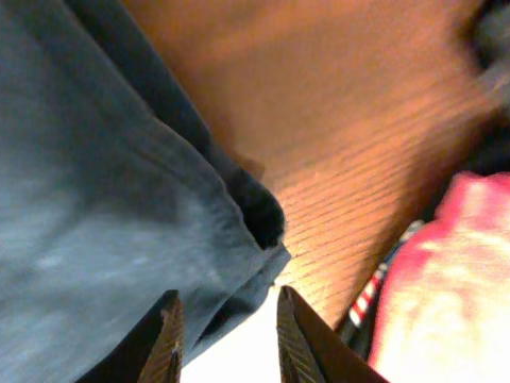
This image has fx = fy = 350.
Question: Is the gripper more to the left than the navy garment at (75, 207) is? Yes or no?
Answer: no

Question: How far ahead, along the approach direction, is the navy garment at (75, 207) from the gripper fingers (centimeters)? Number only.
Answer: 3.6

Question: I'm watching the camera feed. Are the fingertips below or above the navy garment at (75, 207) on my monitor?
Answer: below

